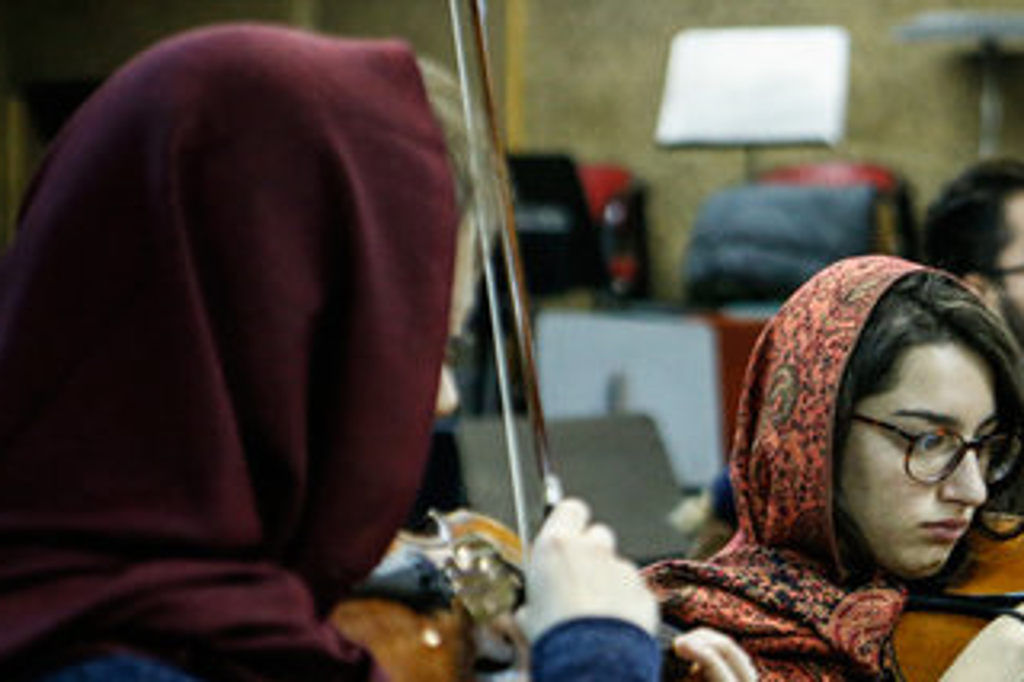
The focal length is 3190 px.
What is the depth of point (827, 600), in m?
2.38
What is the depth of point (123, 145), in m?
1.76
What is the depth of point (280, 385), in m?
1.77
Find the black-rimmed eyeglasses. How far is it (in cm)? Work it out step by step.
Pixel: (952, 449)
Opposite edges: (856, 421), (1019, 462)
Size in pixels = sqrt((1019 - 856)^2 + (462 - 421)^2) = 168 px
Real size ≈ 12.8 cm
Depth = focal length * real size / size in pixels = 3190 * 12.8 / 168 = 243.0 cm
